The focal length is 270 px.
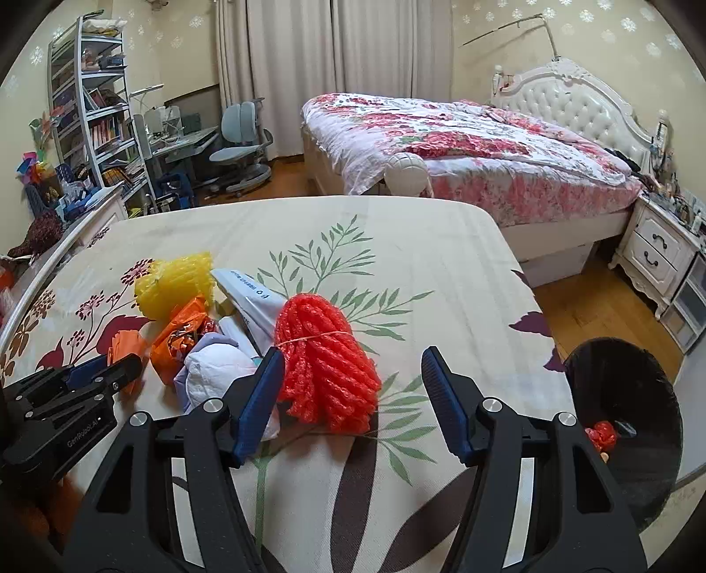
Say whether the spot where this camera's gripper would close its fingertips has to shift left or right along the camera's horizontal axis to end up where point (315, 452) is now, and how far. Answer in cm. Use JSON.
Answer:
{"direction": "left", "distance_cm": 2.2}

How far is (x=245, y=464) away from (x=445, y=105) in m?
2.42

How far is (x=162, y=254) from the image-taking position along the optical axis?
28.8 centimetres

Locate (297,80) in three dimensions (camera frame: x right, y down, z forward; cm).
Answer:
(-54.4, -195.4, 203.8)

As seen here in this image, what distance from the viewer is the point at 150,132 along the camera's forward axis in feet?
4.66

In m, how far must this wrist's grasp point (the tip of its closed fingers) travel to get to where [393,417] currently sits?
0.05

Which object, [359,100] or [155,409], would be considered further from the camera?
[359,100]

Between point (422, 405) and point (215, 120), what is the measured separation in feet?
9.70

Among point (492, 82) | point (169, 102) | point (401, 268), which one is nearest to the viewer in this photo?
point (401, 268)

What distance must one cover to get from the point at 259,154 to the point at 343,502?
7.853 feet

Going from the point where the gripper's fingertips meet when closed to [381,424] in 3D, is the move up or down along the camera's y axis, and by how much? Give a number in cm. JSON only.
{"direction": "down", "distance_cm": 4.3}

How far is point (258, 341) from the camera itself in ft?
0.57

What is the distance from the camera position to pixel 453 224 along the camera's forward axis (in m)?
0.30

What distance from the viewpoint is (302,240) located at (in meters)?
0.28

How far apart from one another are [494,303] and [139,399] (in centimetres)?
29.4

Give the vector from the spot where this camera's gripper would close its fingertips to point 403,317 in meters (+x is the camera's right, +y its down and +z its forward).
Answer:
(0.035, -0.012, 0.071)

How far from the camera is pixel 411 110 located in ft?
3.77

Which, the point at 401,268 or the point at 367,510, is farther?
the point at 401,268

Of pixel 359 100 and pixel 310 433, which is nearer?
pixel 310 433

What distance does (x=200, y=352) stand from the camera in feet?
0.38

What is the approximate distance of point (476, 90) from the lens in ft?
7.48

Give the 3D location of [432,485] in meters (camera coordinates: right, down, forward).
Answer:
(0.041, 0.106, 0.111)

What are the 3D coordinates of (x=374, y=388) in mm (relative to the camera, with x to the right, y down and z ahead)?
(10, 50, 124)

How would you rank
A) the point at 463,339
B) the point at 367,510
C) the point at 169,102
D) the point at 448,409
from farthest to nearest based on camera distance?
1. the point at 169,102
2. the point at 463,339
3. the point at 367,510
4. the point at 448,409

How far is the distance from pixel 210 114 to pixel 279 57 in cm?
88.0

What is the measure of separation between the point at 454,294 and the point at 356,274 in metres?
0.09

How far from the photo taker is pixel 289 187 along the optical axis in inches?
81.16
